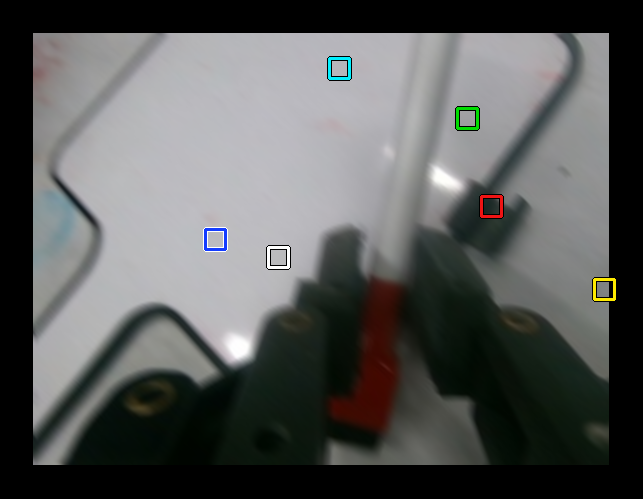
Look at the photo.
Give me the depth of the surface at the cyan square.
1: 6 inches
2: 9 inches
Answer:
1
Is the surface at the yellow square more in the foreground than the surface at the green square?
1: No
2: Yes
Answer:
2
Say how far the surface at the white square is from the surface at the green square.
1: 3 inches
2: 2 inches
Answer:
1
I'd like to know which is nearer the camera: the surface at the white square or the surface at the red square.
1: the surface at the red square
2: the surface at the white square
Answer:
1
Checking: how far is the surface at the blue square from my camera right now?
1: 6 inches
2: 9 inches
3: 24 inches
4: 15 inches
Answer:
1
